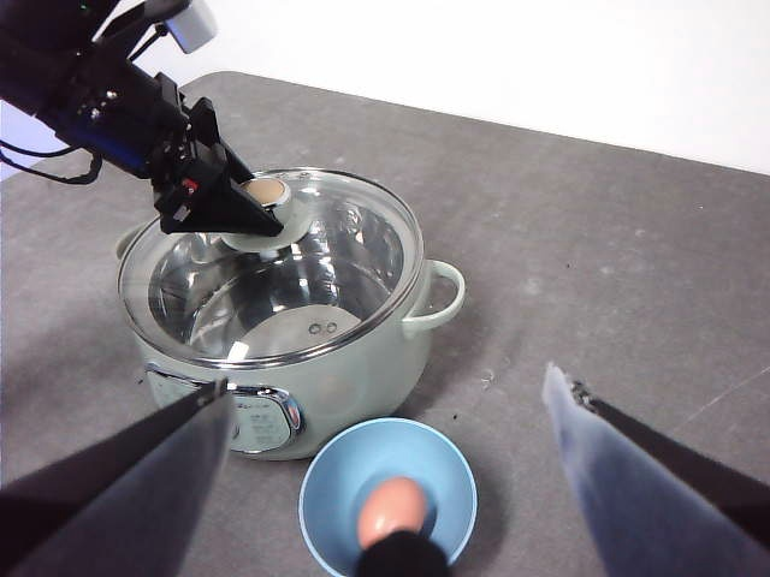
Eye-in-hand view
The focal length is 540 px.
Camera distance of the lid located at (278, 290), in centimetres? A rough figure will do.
52 centimetres
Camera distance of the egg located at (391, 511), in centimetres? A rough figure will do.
38 centimetres
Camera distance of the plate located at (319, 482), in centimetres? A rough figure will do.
39 centimetres
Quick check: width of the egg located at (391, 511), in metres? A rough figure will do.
0.03 metres
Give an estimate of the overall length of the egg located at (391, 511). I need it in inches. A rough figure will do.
2 inches
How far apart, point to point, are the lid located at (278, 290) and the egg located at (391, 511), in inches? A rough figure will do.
9 inches
